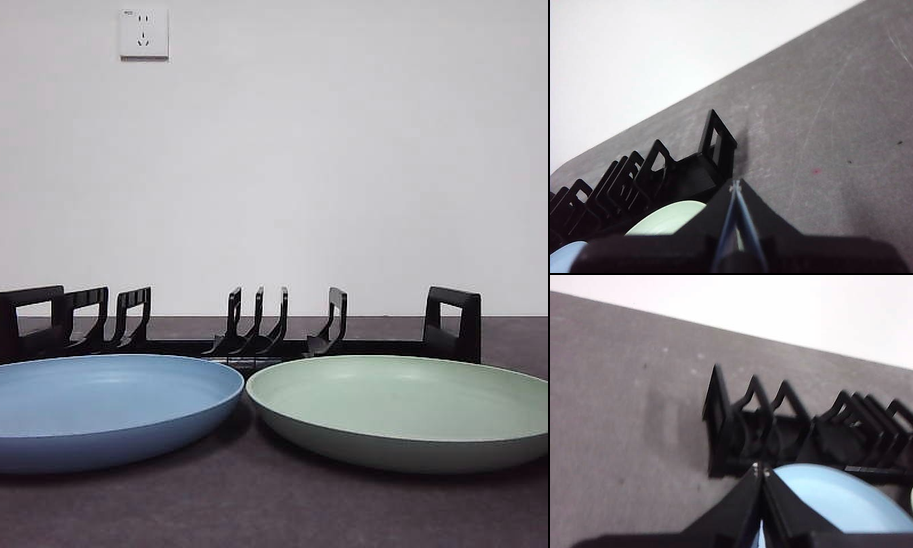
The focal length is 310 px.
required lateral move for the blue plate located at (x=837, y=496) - right
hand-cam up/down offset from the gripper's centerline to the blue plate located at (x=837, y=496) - 15cm down
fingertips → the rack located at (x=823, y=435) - 33cm
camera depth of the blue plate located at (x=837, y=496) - 36cm
